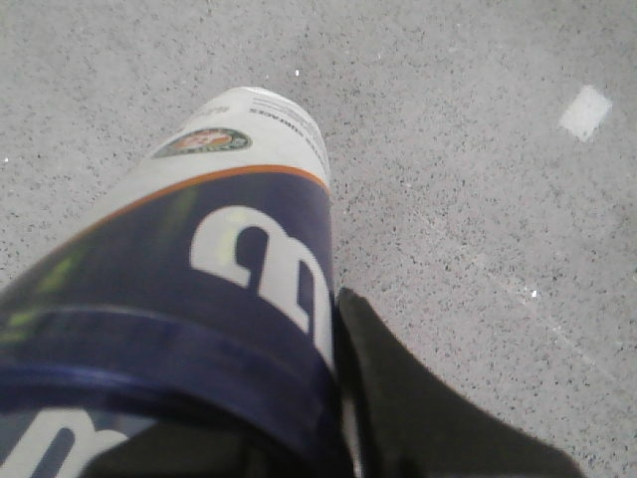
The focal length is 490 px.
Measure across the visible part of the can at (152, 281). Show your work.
Physical span ~ 6.4 cm
Endpoints: (15, 281), (330, 281)
Span in pixels = 330 - 15 = 315 px
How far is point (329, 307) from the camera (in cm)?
11.1
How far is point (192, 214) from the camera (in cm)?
10.1
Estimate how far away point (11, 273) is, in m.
0.30
